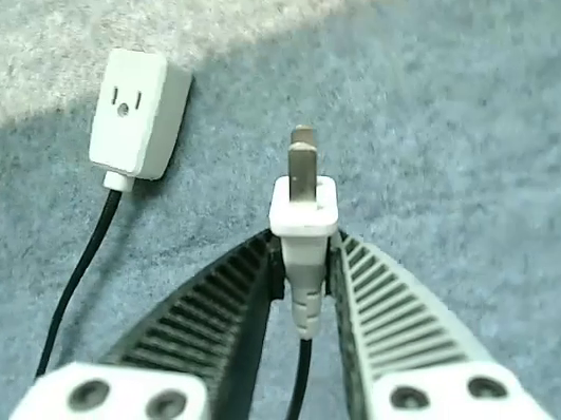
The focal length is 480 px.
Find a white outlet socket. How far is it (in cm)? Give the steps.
Location: (139, 113)
Edge pixels: (119, 191), (153, 54)
Size in pixels = sqrt((153 - 119)^2 + (191 - 54)^2) = 141 px
True size ≈ 5.7 cm
Distance = focal length * true size / size in pixels = 480 * 5.7 / 141 = 19.4 cm
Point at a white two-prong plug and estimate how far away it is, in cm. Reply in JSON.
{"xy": [303, 215], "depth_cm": 11.1}
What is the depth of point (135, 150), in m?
0.190
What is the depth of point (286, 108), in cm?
18.9
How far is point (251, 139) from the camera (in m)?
0.193
